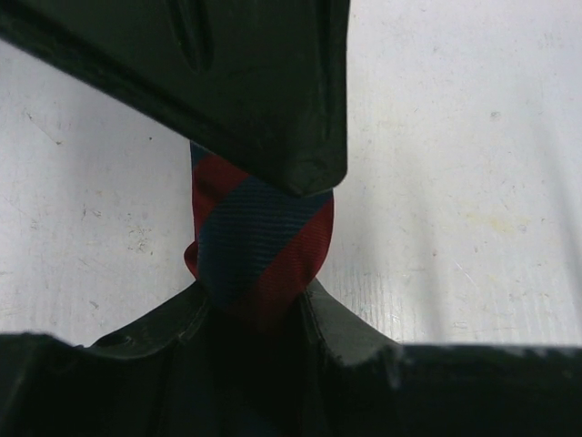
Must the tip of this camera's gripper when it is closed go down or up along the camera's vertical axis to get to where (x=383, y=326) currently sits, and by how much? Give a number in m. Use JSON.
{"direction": "down", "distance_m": 0.024}

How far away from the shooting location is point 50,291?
149mm

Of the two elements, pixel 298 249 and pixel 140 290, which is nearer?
pixel 298 249

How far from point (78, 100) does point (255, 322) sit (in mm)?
136

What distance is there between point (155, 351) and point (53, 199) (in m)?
0.126

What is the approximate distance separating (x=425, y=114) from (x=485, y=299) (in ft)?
0.281

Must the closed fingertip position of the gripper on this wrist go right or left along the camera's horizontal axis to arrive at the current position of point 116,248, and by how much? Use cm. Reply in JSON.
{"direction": "left", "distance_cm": 6.0}

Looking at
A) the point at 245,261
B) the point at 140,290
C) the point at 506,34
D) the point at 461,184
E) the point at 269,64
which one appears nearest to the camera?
the point at 269,64

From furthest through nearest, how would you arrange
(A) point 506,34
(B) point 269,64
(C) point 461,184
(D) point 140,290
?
(A) point 506,34 → (C) point 461,184 → (D) point 140,290 → (B) point 269,64

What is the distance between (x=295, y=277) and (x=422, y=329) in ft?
0.278

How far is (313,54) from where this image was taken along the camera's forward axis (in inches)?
2.64

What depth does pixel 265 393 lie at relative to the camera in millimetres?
101

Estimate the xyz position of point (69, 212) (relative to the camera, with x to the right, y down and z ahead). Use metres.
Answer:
(-0.091, -0.002, 0.157)

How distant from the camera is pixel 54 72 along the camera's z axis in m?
0.172

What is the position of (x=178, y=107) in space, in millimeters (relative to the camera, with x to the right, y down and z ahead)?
(-18, -18, 62)

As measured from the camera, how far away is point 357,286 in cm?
16.1

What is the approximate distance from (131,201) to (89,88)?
2.23 inches

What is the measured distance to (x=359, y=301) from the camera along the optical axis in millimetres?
160

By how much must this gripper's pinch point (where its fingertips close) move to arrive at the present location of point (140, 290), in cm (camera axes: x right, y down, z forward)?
(-4.9, 1.0, 0.4)

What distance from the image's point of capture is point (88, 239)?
155mm

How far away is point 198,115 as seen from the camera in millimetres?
64

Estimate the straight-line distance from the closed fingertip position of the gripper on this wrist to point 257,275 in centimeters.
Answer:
5.4

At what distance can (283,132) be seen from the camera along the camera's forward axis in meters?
0.071

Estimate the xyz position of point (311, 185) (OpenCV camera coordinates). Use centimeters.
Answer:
(0.4, -0.6, 7.5)

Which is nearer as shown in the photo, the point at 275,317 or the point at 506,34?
the point at 275,317

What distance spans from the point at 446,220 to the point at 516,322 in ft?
0.163

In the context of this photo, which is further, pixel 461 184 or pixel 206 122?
pixel 461 184
